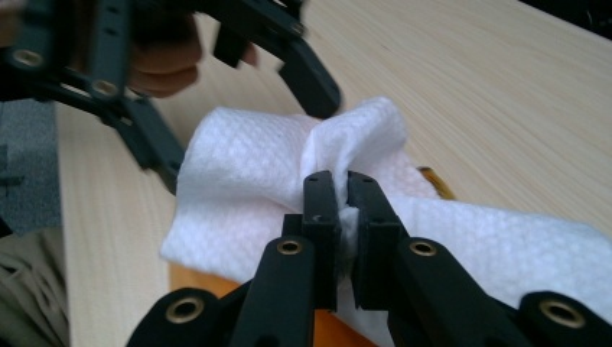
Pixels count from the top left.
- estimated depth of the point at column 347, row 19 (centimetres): 41.6
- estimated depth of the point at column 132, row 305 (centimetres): 18.1
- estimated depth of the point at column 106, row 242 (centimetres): 20.7
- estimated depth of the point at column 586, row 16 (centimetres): 131.5
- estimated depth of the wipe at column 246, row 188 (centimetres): 9.6
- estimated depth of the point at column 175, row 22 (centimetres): 15.5
